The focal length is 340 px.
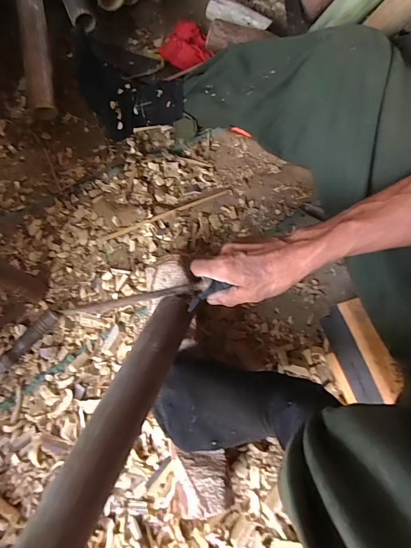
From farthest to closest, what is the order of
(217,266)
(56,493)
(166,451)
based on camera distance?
1. (166,451)
2. (217,266)
3. (56,493)

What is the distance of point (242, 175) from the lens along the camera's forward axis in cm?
65.3

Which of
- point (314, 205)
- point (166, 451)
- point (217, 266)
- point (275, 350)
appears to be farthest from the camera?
point (314, 205)

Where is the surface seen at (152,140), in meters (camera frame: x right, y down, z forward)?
(-0.111, -0.277, 0.645)

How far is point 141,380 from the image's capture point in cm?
39.5

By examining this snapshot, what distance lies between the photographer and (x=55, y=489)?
30.7cm

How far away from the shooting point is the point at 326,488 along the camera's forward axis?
0.703 ft

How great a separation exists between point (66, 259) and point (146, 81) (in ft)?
1.396

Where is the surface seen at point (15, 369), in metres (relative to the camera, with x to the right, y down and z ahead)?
(-0.293, 0.141, 0.512)

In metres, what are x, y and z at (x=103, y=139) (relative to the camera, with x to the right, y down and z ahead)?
(-0.206, -0.274, 0.620)

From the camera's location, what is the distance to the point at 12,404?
0.501 metres

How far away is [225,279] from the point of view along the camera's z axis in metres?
0.437

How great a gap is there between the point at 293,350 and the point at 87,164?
1.619ft

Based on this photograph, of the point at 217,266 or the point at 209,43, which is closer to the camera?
the point at 217,266

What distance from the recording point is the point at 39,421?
0.499 meters

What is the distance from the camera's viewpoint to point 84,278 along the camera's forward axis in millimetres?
561

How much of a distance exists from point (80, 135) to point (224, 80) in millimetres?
310

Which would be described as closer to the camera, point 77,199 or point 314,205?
point 77,199

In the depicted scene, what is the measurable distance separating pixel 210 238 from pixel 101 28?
22.60 inches

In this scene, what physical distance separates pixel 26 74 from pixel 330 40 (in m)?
0.553

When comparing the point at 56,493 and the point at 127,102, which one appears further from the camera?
the point at 127,102

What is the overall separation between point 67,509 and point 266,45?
615 millimetres

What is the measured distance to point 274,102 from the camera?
50.3cm
